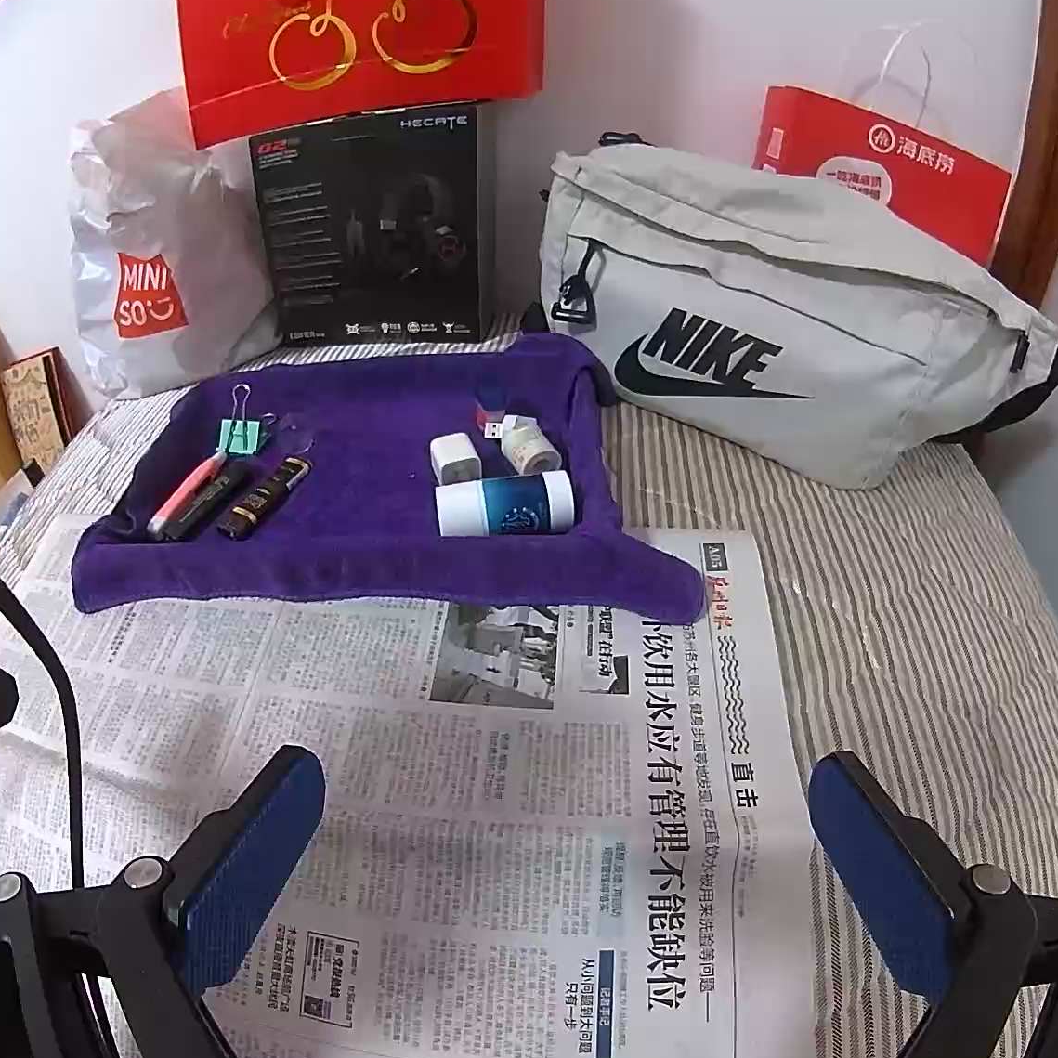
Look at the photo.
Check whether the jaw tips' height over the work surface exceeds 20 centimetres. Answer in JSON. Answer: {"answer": false}
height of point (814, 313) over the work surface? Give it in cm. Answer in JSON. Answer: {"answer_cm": 12.0}
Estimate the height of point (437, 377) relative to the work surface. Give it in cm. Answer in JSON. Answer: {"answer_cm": 2.4}
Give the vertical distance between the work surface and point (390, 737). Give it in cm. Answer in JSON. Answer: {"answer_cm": 0.0}
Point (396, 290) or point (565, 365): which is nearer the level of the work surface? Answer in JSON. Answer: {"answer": "point (565, 365)"}
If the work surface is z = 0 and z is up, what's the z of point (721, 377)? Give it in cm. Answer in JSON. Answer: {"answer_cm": 5.8}
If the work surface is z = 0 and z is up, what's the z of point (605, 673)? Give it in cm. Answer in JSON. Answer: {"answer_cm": 0.0}
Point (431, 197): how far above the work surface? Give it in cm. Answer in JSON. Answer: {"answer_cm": 15.0}
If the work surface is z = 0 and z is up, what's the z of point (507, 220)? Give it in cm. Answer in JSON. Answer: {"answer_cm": 10.5}
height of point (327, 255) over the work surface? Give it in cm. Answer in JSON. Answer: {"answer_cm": 10.2}
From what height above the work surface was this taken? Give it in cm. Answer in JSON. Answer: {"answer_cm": 24.4}
